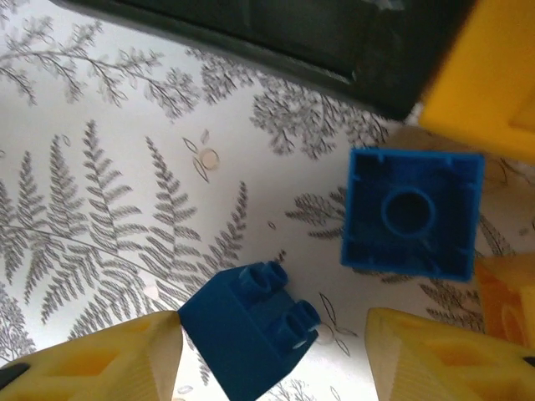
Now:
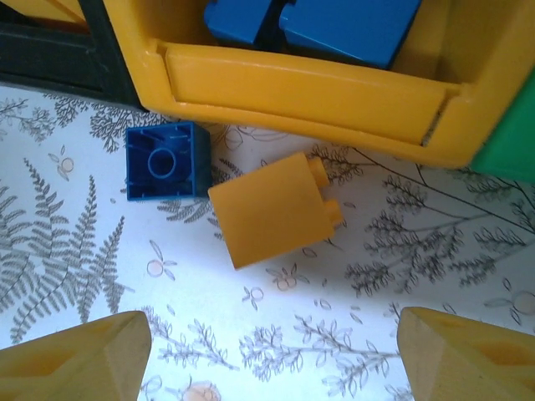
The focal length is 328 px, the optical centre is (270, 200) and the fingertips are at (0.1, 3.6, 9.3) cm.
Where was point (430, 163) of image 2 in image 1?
out of view
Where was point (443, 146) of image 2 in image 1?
out of view
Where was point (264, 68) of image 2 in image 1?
out of view
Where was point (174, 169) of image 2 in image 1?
[429, 228]
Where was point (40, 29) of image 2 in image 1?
out of view
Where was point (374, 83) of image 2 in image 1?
out of view
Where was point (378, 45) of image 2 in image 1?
out of view
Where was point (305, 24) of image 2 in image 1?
out of view
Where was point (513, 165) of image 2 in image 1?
out of view
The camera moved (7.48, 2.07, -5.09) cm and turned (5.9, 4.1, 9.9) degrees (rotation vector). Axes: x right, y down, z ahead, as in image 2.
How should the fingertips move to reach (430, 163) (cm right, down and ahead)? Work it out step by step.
Same point in image 1: out of view, so can't triangulate
Estimated depth ≈ 10.9 cm
Right of the camera = (x − centre x) × depth ÷ focal length = (430 − 270) × 10.9 ÷ 328 = 5.3 cm
Down from the camera = (y − centre y) × depth ÷ focal length = (163 − 200) × 10.9 ÷ 328 = -1.2 cm
From the fingertips = (right, down, depth) − fingertips = (5.3, -1.2, 10.9) − (0.1, 3.6, 9.3) = (5.2, -4.8, 1.6) cm
Between the fingers? no
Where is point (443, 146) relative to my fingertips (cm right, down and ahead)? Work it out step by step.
Same point in image 1: out of view, so can't triangulate
Estimated depth ≈ 10.2 cm
Right of the camera = (x − centre x) × depth ÷ focal length = (443 − 270) × 10.2 ÷ 328 = 5.4 cm
Down from the camera = (y − centre y) × depth ÷ focal length = (146 − 200) × 10.2 ÷ 328 = -1.7 cm
From the fingertips = (right, down, depth) − fingertips = (5.4, -1.7, 10.2) − (0.1, 3.6, 9.3) = (5.3, -5.3, 0.9) cm
Between the fingers? no
